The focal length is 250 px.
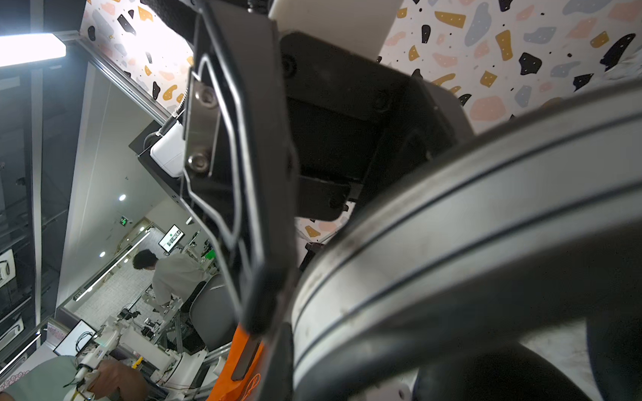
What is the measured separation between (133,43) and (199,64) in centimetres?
82.7

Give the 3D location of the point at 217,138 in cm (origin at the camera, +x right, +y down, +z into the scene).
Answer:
(-3.9, -2.2, 9.0)

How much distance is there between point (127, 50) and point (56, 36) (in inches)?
6.05

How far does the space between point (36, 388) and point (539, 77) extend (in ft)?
5.190

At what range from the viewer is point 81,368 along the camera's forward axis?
776 mm

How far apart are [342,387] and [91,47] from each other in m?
1.031

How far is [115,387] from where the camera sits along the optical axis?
0.824m

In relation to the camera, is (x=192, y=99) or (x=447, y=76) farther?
(x=447, y=76)

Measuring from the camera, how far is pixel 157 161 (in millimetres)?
325

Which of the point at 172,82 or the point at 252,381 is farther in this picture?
the point at 172,82

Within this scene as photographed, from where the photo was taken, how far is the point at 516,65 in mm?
508

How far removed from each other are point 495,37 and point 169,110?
826 millimetres

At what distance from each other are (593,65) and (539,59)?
0.082m

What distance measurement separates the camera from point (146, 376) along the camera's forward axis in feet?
2.924

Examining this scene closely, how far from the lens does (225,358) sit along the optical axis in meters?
0.814

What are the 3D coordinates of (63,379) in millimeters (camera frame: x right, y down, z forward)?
(-872, 565, 811)

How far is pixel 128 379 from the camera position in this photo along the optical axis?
84.3 centimetres

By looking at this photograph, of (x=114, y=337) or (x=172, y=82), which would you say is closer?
(x=172, y=82)

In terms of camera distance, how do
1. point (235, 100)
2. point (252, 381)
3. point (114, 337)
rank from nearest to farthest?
point (235, 100) → point (252, 381) → point (114, 337)

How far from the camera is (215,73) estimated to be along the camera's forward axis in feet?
0.257

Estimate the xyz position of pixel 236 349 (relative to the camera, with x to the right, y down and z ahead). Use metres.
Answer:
(-0.248, 0.404, 0.738)

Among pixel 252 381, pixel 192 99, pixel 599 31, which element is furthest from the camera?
pixel 252 381

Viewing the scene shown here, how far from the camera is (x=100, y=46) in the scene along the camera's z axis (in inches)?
26.65
